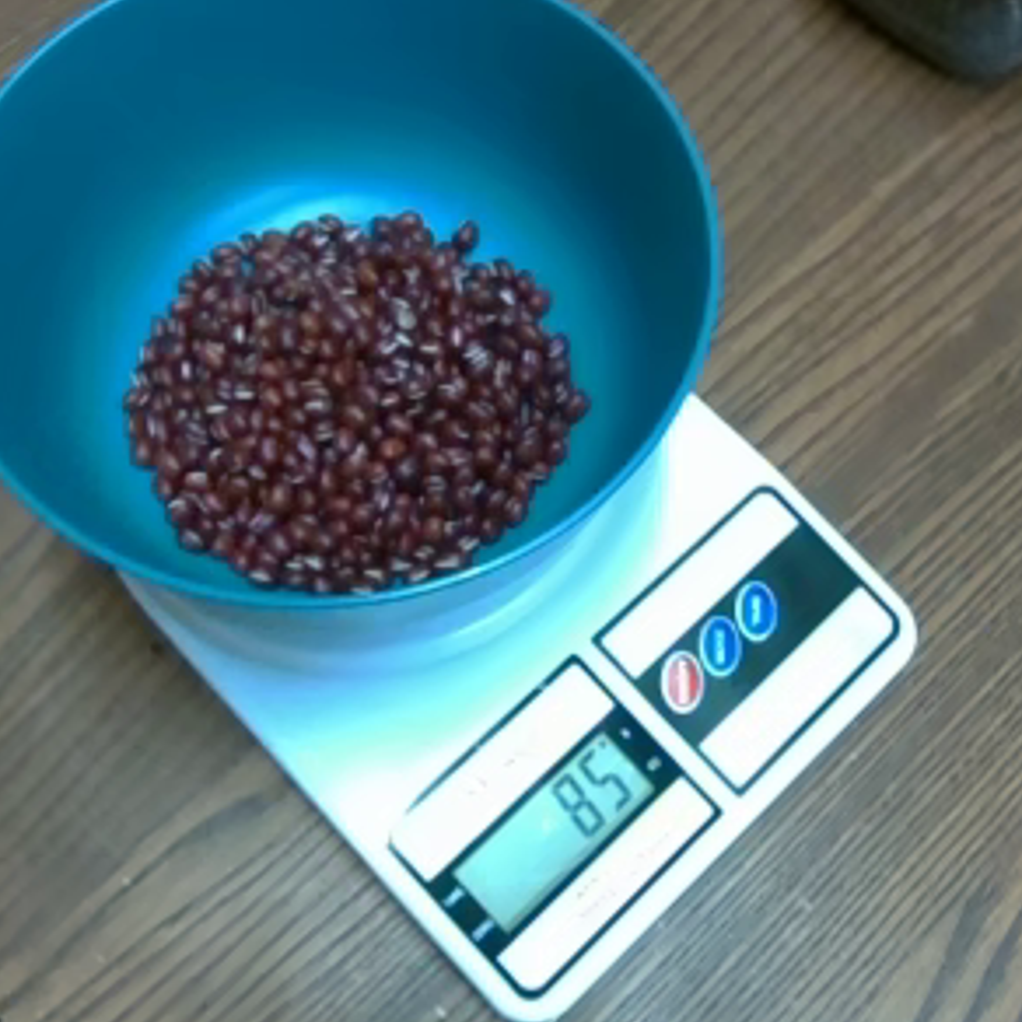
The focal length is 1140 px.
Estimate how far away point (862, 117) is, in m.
0.387
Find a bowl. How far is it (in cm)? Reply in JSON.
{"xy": [267, 96], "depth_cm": 28.9}
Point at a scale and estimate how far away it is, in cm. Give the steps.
Location: (547, 726)
Endpoints: (323, 815), (747, 443)
Apparent size = √((747 - 323)² + (815 - 443)²) = 564 px
Physical size ≈ 15.1 cm
Distance = focal length × physical size / apparent size = 1140 × 15.1 / 564 = 30.5 cm
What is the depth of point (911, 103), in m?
0.390
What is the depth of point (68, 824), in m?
0.296
